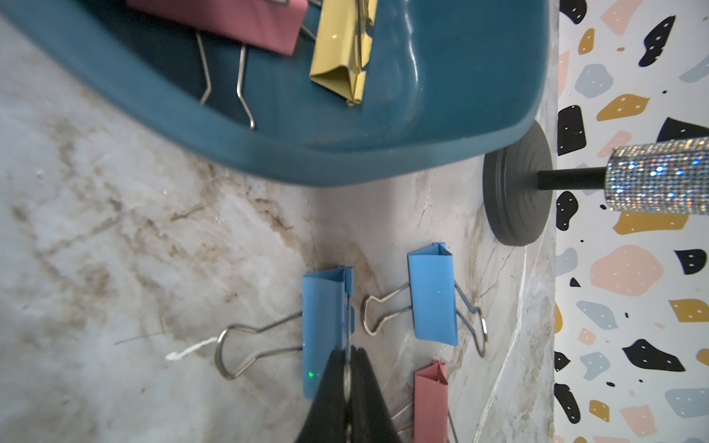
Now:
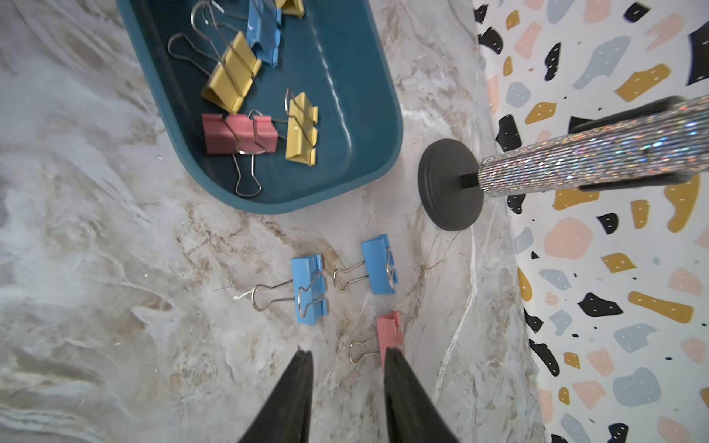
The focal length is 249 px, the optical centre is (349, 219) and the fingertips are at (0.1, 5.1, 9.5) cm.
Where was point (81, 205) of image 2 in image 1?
out of view
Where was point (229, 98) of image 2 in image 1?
out of view
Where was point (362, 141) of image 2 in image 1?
[444, 82]
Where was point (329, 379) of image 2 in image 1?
out of view
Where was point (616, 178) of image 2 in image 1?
out of view
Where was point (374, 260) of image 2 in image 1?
[427, 285]
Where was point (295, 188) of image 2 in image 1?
[318, 141]
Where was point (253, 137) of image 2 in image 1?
[254, 1]
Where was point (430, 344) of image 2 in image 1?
[470, 402]
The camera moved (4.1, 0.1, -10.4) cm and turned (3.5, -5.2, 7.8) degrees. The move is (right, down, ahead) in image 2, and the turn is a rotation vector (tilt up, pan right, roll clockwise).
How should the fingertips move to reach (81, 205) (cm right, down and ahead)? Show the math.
In image 1: out of view, so can't triangulate
Estimated depth ~ 15.5 cm
Right of the camera = (x - centre x) * depth / focal length = (81 - 349) * 15.5 / 249 = -16.7 cm
Down from the camera = (y - centre y) * depth / focal length = (205 - 219) * 15.5 / 249 = -0.9 cm
From the fingertips = (right, down, depth) - fingertips = (-16.7, -0.9, 15.5) - (0.1, 5.1, 9.5) = (-16.8, -6.0, 6.0) cm
Between the fingers? no
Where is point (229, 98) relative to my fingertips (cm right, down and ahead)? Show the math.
In image 1: out of view, so can't triangulate
Estimated depth ~ 19.1 cm
Right of the camera ~ -9.2 cm
Down from the camera ~ -8.7 cm
From the fingertips = (right, down, depth) - fingertips = (-9.2, -8.7, 19.1) - (0.1, 5.1, 9.5) = (-9.3, -13.8, 9.6) cm
Between the fingers? no
